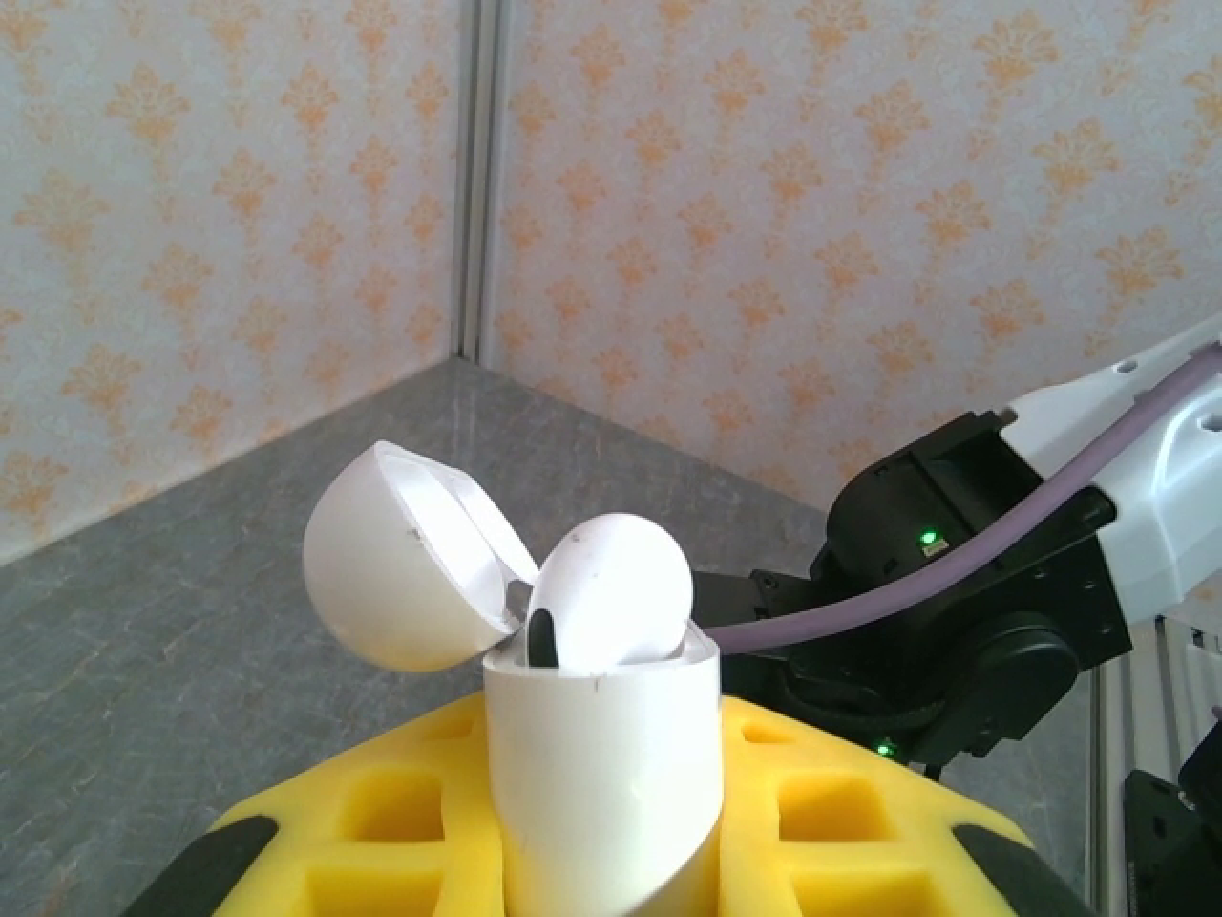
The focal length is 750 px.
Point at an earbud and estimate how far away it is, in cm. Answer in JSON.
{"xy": [613, 587], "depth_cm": 7.1}
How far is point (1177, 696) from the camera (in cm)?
57.8
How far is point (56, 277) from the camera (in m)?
0.513
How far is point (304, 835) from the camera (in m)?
0.060
